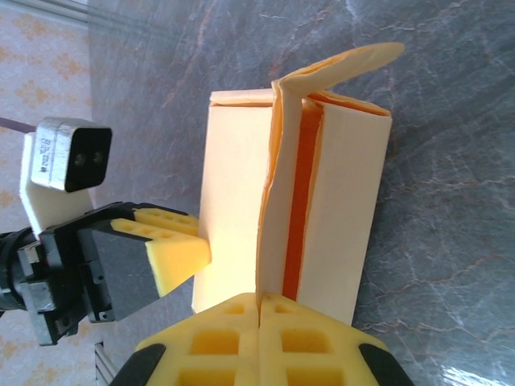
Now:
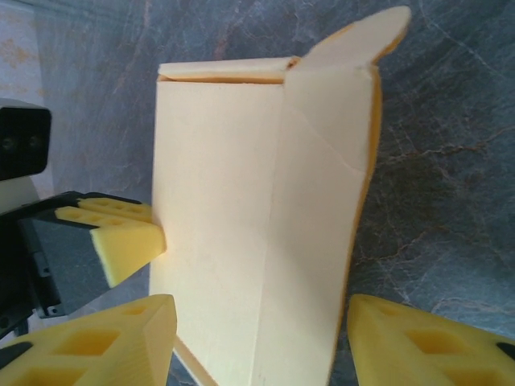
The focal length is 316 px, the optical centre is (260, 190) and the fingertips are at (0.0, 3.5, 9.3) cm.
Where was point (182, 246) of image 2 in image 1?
[225, 259]
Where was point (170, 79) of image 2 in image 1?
[219, 104]
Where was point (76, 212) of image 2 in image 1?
[128, 224]
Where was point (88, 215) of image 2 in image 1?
[140, 227]
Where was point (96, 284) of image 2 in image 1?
[146, 293]
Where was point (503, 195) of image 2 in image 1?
out of view
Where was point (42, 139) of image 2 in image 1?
[103, 155]
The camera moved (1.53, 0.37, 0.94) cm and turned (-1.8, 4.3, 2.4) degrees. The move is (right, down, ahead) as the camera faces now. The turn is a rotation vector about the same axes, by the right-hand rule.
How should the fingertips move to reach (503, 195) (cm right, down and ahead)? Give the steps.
In image 1: out of view, so can't triangulate
Depth: about 9.8 cm
Right of the camera = (x - centre x) * depth / focal length = (503 - 260) * 9.8 / 316 = 7.5 cm
Down from the camera = (y - centre y) * depth / focal length = (195 - 190) * 9.8 / 316 = 0.2 cm
Offset = (right, down, depth) - fingertips = (7.5, 0.2, 9.8) - (0.0, 3.5, 9.3) = (7.5, -3.3, 0.5) cm
Is that point where the fingertips would close? no
